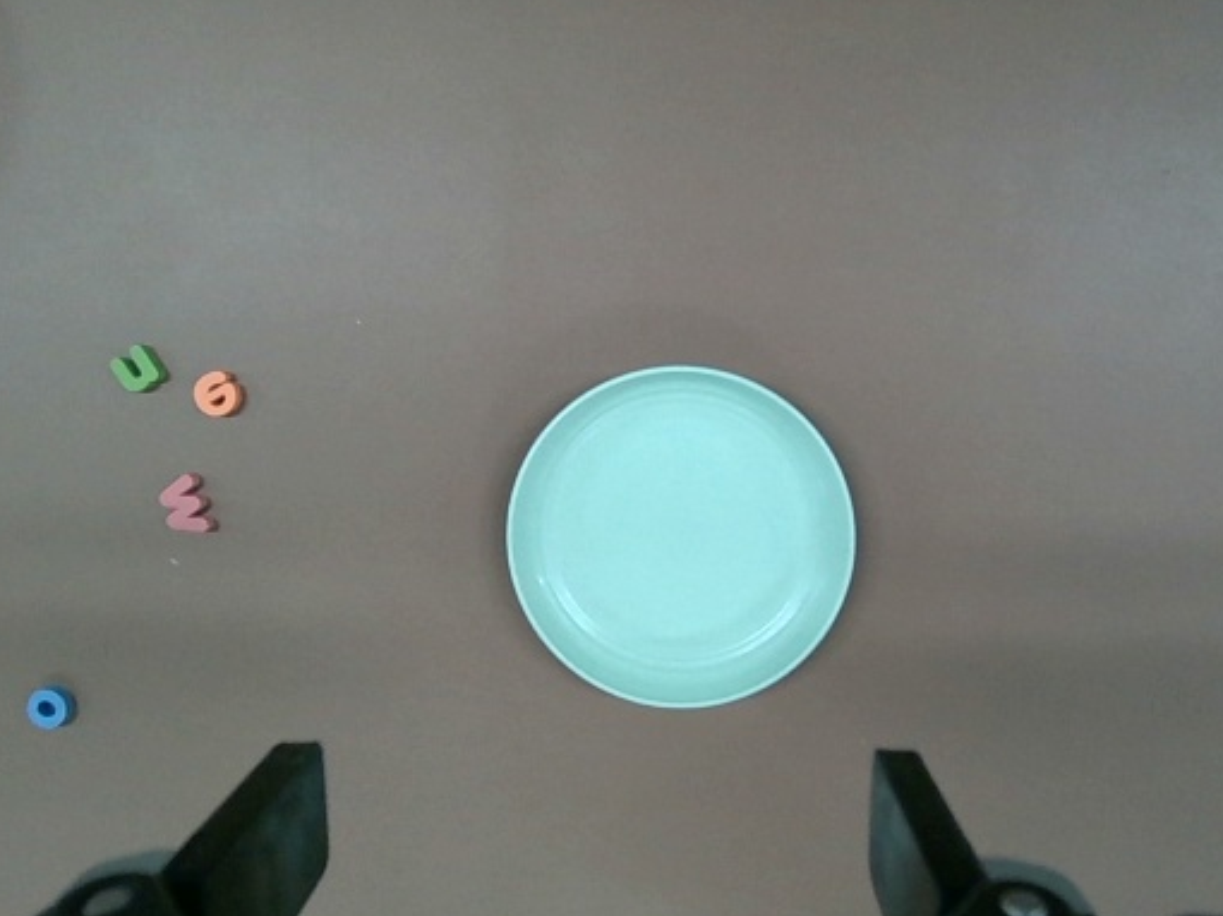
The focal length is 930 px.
### 0.1 metres: is the plate at (679, 511) wider than that? (Y/N)
Y

### What is the distance between the camera and the plate at (679, 511)? Reply in plain English.
Looking through the camera, the plate at (679, 511) is about 0.544 metres away.

